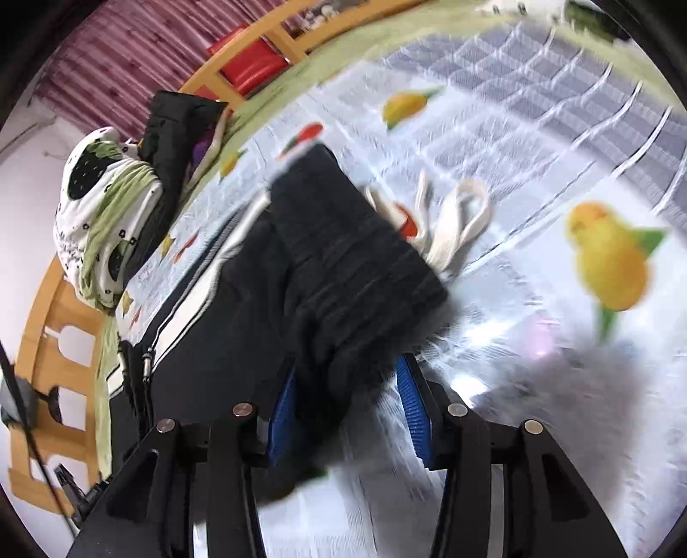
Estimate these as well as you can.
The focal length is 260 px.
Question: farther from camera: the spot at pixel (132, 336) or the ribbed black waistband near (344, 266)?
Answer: the spot at pixel (132, 336)

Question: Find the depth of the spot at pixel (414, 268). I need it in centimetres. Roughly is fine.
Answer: 12 centimetres

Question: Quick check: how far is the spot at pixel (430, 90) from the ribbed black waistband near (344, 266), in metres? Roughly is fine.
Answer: 0.24 metres

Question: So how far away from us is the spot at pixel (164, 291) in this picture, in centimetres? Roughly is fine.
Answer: 38 centimetres

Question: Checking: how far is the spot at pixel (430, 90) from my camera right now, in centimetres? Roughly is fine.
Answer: 21 centimetres

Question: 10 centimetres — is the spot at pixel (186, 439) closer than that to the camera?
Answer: yep

